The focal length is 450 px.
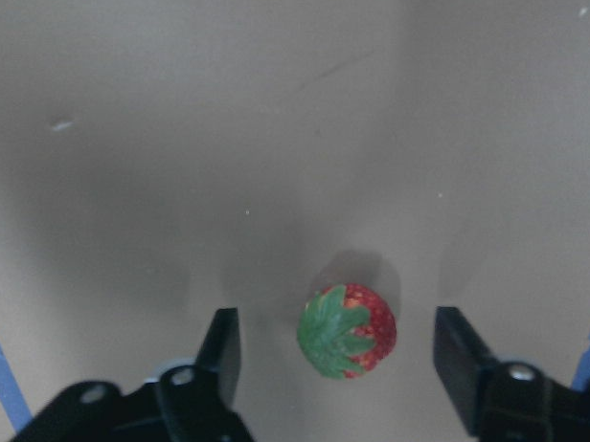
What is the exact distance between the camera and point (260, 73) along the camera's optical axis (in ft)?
0.41

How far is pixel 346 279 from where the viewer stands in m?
0.16

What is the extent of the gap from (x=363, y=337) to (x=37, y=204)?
0.11m

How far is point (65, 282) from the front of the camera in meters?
0.16

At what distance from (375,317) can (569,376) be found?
0.355 ft

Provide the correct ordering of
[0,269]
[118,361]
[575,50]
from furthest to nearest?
[118,361]
[0,269]
[575,50]

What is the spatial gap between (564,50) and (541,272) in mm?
78

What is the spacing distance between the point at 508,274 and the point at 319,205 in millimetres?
76

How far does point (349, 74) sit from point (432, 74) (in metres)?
0.02

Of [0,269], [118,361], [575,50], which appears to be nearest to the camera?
[575,50]

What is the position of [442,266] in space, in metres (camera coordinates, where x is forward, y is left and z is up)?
(0.159, -0.053, -0.016)

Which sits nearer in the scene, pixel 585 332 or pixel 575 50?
pixel 575 50

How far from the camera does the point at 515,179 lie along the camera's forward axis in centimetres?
14.4

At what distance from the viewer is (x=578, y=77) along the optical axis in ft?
0.42

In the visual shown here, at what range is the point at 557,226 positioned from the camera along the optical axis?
0.15 metres

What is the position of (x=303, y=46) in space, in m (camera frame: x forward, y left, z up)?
(0.122, -0.002, 0.048)

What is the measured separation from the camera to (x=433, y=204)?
14.7 centimetres

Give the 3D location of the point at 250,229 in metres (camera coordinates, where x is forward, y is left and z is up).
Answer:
(0.149, 0.015, -0.003)

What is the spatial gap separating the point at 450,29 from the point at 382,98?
2.5 cm

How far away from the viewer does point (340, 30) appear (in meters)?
0.12

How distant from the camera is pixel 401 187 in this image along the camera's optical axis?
0.14 meters

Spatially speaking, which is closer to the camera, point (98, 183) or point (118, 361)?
point (98, 183)

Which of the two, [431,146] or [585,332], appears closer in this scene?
[431,146]
